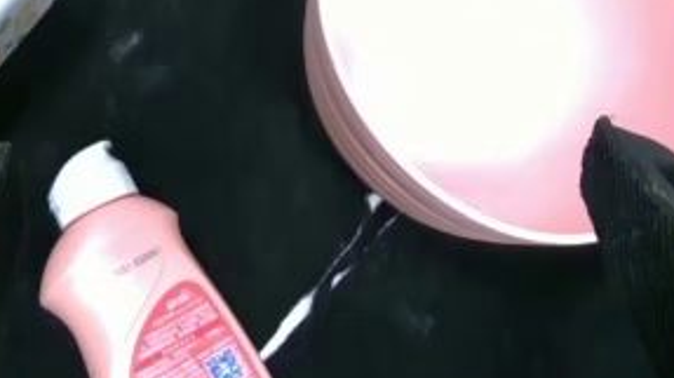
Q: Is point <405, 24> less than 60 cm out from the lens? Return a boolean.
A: true
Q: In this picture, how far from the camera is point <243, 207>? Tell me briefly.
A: About 27.5 cm from the camera.
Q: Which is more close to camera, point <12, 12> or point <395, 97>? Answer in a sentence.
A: The closer one is point <12, 12>.
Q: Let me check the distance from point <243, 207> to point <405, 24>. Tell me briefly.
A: approx 10.2 cm
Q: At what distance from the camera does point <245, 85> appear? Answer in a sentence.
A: I'd say 28.9 cm.
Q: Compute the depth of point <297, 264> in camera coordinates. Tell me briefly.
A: About 27.7 cm from the camera.
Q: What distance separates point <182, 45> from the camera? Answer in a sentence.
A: I'd estimate 28.4 cm.
